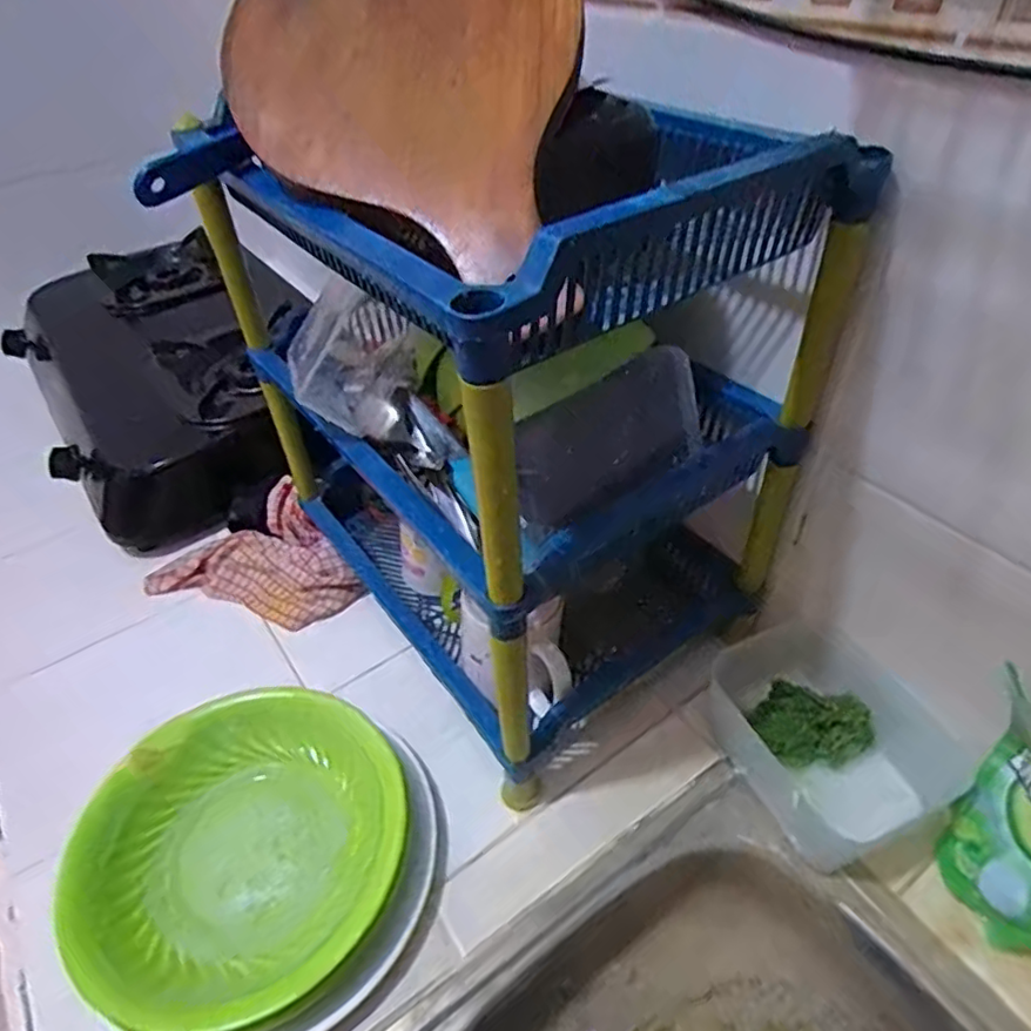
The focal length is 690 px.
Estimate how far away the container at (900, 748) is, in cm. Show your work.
Edge pixels: (753, 635), (901, 832)
Actual size ≈ 19.5 cm
Apparent size = √((901 − 753)² + (832 − 635)²) = 246 px
Depth = focal length × actual size / apparent size = 690 × 19.5 / 246 = 54.7 cm
